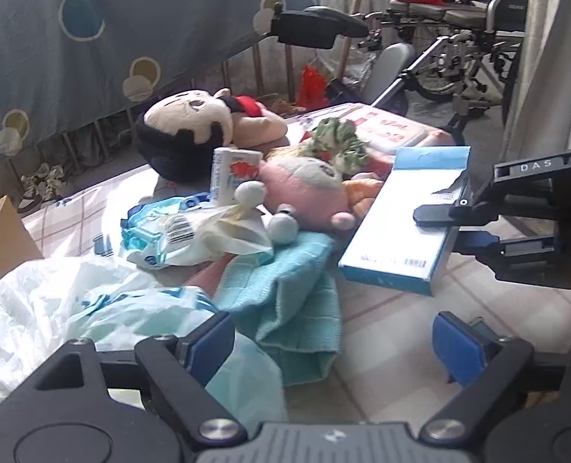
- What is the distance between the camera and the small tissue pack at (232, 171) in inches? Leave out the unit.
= 14.6
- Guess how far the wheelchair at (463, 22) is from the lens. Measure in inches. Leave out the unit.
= 37.6
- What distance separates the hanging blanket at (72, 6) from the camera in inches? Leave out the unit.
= 42.4
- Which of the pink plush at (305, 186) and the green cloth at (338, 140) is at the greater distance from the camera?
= green cloth
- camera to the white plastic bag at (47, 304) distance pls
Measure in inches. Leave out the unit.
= 8.7
